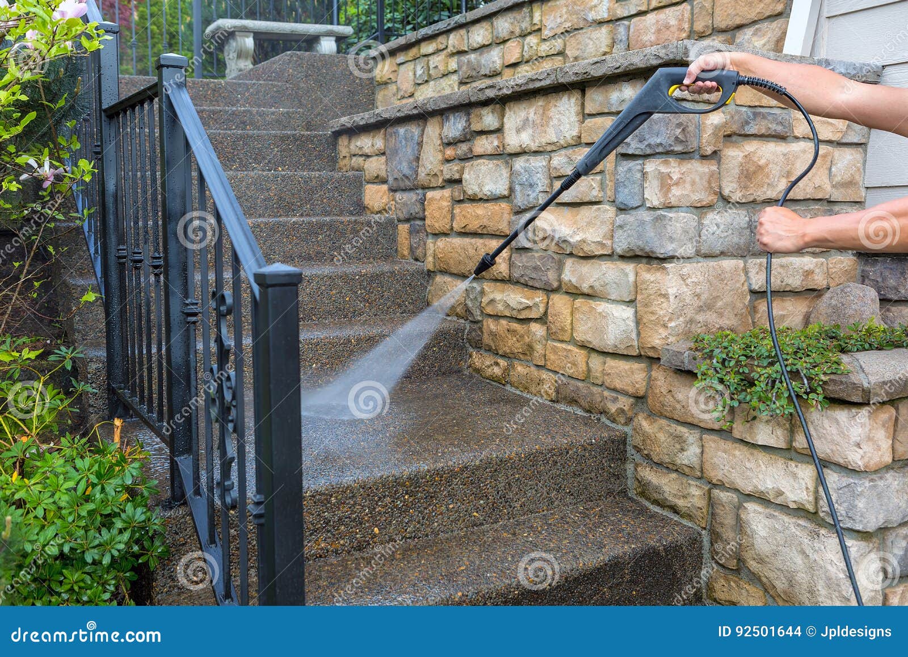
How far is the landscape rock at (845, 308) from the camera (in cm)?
235.9
